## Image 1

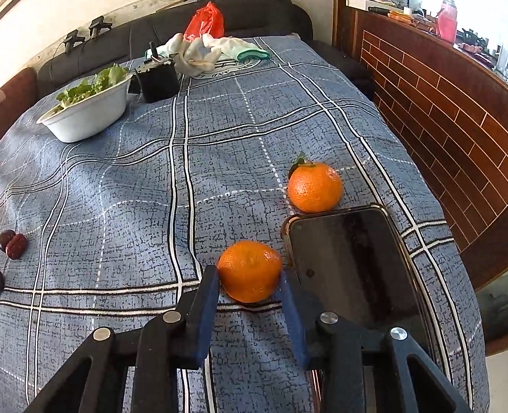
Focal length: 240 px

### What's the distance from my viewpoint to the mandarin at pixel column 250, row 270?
It's about 11.2 cm away.

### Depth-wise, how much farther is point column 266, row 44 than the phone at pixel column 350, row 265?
I'd say 28.3 cm.

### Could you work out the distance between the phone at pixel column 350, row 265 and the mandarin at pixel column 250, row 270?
I'd say 6.2 cm.

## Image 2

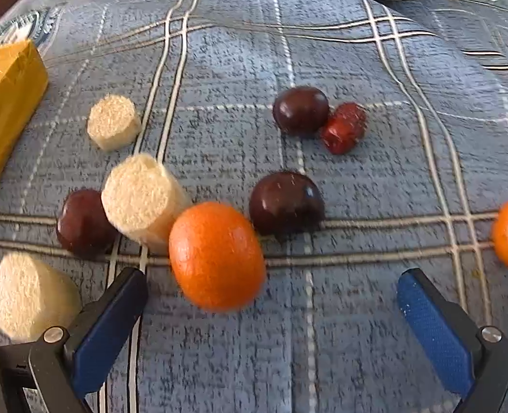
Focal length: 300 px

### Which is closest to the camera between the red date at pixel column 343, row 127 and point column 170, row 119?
The nearer one is the red date at pixel column 343, row 127.

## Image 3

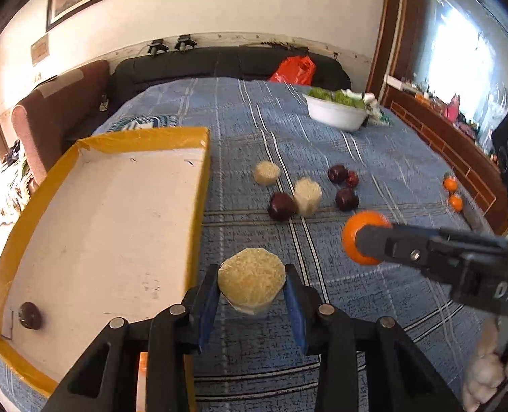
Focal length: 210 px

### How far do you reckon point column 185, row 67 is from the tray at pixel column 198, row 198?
Close to 146.0 cm.

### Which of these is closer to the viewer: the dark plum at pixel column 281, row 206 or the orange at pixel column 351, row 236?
The orange is nearer the lens.

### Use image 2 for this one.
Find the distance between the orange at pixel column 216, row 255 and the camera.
8.6 cm.

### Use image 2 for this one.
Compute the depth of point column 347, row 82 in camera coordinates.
Roughly 15.6 cm.

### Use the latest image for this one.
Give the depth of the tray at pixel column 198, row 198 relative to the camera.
Around 17.6 cm.

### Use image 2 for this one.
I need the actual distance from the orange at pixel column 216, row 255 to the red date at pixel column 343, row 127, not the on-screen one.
Best guess: 8.4 cm.

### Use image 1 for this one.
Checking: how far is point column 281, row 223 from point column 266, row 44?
~43.5 cm

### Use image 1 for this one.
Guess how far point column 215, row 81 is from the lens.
Its depth is about 31.0 cm.

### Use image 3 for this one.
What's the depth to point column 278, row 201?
Estimated at 20.6 cm.

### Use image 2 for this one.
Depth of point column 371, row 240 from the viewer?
Depth: 12.1 cm.

